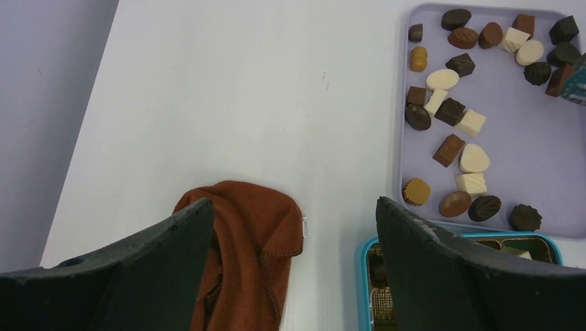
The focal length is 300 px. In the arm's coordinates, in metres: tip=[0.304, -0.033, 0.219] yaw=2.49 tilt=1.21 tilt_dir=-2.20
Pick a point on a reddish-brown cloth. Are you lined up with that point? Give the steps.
Reddish-brown cloth: at (257, 241)
Going straight down, the gripper lands at: (308, 239)
Error right in the picture ~ -0.057 m
Error up in the picture ~ -0.002 m
Picture right, in the arm's axes = (cos(yaw), sin(yaw)) = (cos(2.49), sin(2.49)) = (-0.795, 0.606)
Picture up, in the arm's axes = (-sin(yaw), cos(yaw)) = (-0.606, -0.795)
Move = error right * picture right + error up * picture up = -0.057 * (-0.795, 0.606) + (-0.002) * (-0.606, -0.795) = (0.047, -0.033) m
New position = tip + move = (0.304, -0.033) + (0.047, -0.033) = (0.351, -0.066) m
Distance to move = sqrt(0.047**2 + (-0.033)**2) = 0.057 m
Lined up (within 0.02 m)? 0.057 >= 0.02, so no
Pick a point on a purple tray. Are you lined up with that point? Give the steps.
Purple tray: at (531, 137)
Going straight down, the gripper lands at: (308, 239)
Error right in the picture ~ 0.275 m
Error up in the picture ~ 0.116 m
Picture right, in the arm's axes = (cos(yaw), sin(yaw)) = (cos(2.49), sin(2.49)) = (-0.795, 0.606)
Picture up, in the arm's axes = (-sin(yaw), cos(yaw)) = (-0.606, -0.795)
Move = error right * picture right + error up * picture up = 0.275 * (-0.795, 0.606) + 0.116 * (-0.606, -0.795) = (-0.289, 0.074) m
New position = tip + move = (0.304, -0.033) + (-0.289, 0.074) = (0.015, 0.041) m
Distance to move = sqrt((-0.289)**2 + 0.074**2) = 0.298 m
Lined up (within 0.02 m)? 0.298 >= 0.02, so no
